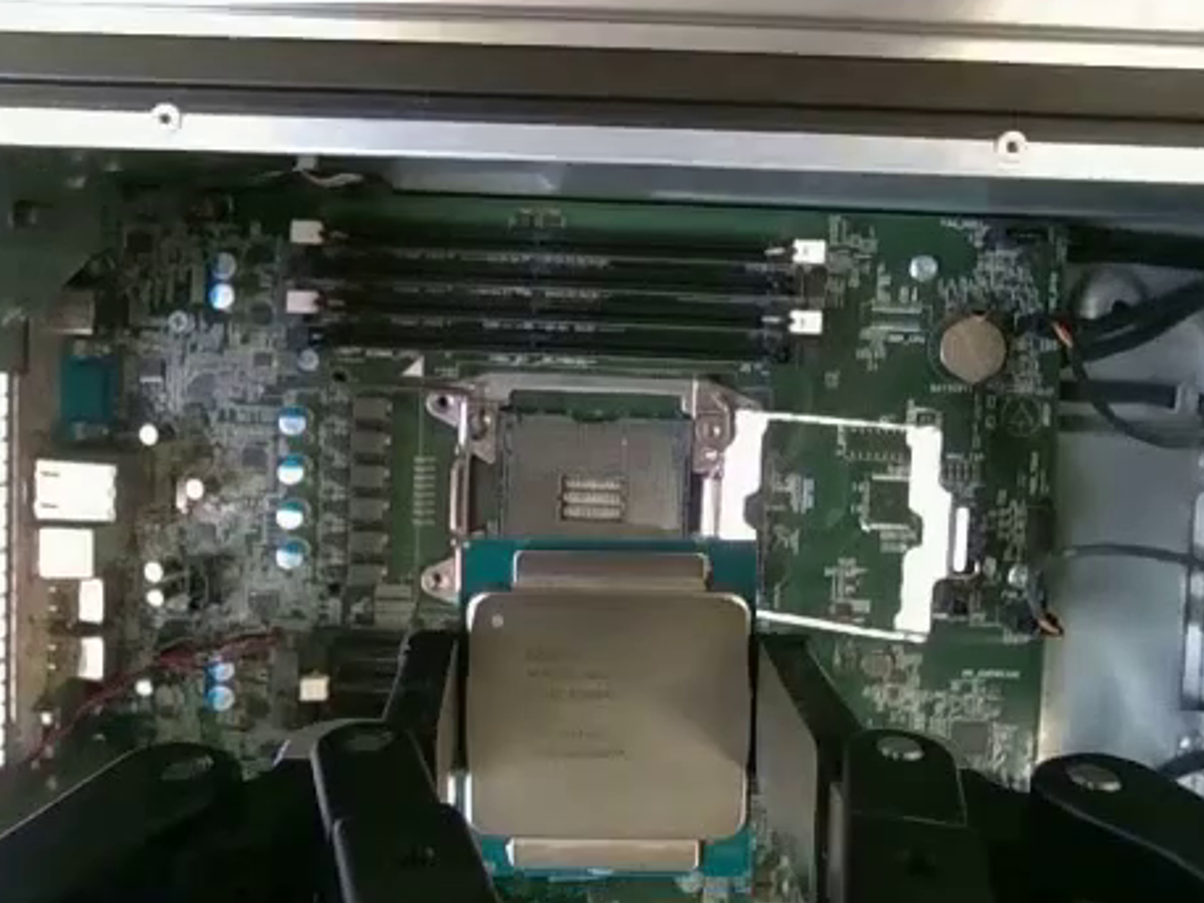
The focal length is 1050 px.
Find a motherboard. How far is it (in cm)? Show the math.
Location: (346, 380)
Edges: (120, 463), (1049, 503)
Span in pixels = √((1049 - 120)² + (503 - 463)²) = 930 px
True span ≈ 28.5 cm
Distance from the camera = focal length · true span / span in pixels = 1050 · 28.5 / 930 = 32.2 cm
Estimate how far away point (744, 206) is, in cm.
31.9
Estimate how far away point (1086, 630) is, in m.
0.341
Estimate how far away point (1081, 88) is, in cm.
16.8
